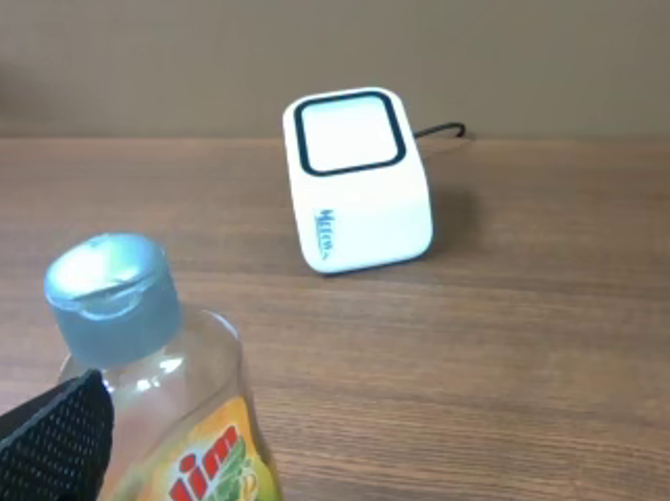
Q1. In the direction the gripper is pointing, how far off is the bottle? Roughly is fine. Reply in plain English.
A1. The fingertips would come level with the bottle after a forward move of 6 centimeters.

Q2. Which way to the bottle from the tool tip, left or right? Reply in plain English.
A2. Horizontally, the bottle is offset from the gripper to the left.

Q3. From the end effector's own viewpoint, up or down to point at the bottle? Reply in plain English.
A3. In the wrist camera frame, the gripper points at the bottle by going down.

